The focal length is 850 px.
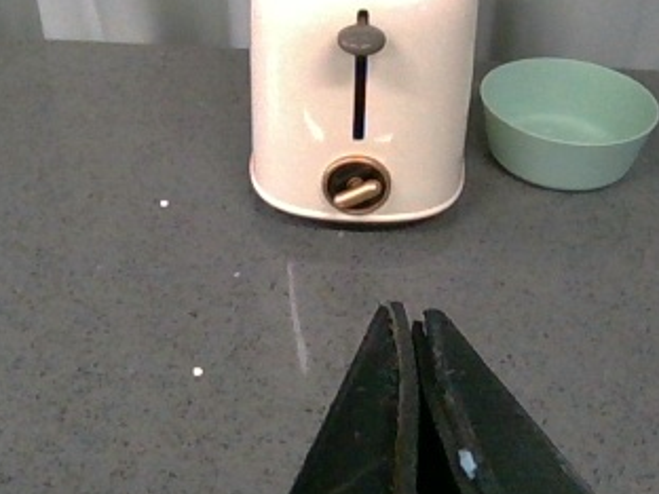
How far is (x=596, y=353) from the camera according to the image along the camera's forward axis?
0.443 m

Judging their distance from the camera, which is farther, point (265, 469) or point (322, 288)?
point (322, 288)

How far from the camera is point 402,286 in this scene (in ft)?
1.587

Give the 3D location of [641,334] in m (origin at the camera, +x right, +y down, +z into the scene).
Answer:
(0.166, 0.046, 0.456)

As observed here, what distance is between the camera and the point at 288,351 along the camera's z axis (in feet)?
1.447

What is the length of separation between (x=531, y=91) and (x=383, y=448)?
1.906 ft

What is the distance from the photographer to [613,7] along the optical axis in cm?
67.4

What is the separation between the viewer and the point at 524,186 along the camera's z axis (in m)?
0.564

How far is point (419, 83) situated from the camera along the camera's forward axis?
1.465 feet

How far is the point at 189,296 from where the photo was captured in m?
0.473

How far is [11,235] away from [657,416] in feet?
1.234

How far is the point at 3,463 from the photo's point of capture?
38.4 cm

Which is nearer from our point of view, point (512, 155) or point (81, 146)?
point (512, 155)

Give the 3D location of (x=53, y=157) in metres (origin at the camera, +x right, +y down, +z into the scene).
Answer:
(-0.194, -0.063, 0.589)

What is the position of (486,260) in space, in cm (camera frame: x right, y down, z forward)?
(9.3, 0.7, 50.2)

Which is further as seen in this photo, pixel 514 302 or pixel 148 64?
pixel 148 64

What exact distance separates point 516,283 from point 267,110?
0.569ft

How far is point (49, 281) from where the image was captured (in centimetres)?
48.2

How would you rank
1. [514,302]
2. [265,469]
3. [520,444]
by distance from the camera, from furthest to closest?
[514,302]
[265,469]
[520,444]

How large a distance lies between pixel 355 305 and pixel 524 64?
0.845ft

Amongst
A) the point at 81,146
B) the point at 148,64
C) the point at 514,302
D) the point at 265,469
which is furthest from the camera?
the point at 148,64

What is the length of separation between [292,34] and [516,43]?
1.139 ft

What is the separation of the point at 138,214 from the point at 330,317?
15.3 centimetres
